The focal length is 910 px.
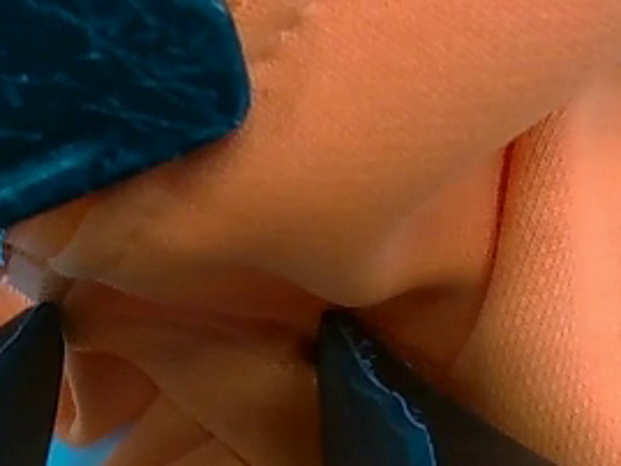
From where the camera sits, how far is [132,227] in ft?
0.301

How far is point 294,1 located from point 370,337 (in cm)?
6.2

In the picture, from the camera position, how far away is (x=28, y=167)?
0.075m

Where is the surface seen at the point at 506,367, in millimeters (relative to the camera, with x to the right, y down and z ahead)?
(25, 18, 121)

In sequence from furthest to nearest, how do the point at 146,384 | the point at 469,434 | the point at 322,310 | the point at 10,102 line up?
the point at 146,384 → the point at 322,310 → the point at 469,434 → the point at 10,102

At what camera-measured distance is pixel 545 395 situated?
12.0 centimetres

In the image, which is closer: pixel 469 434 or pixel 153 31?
pixel 153 31

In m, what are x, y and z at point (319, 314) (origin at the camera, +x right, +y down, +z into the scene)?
(0.001, 0.012, 0.134)

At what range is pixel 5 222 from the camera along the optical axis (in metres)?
0.075

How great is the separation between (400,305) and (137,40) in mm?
66

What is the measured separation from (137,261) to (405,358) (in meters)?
0.053

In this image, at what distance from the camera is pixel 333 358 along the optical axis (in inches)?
5.10

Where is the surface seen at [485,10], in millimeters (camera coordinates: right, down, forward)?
(16, -20, 84)

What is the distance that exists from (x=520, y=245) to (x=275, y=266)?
1.47 inches

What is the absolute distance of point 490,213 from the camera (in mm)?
122

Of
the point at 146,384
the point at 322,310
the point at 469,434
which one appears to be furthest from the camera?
the point at 146,384

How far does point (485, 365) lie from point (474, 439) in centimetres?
2.9

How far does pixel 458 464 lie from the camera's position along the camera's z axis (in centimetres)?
8.6

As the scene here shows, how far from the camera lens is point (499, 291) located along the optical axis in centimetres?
12.1

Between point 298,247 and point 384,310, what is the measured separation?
0.037 metres

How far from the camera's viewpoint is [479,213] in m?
0.120

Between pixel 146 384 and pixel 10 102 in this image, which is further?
pixel 146 384
